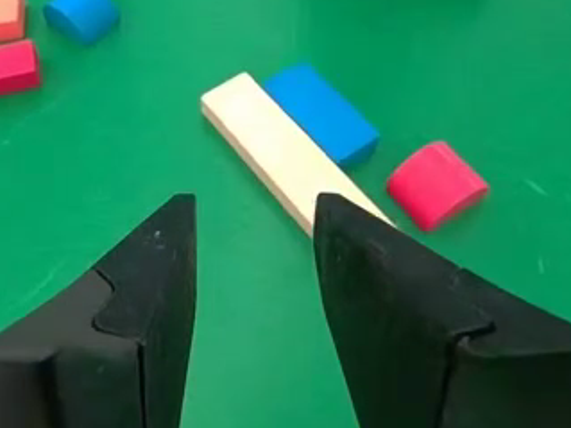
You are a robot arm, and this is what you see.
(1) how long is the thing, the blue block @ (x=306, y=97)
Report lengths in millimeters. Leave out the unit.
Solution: 63
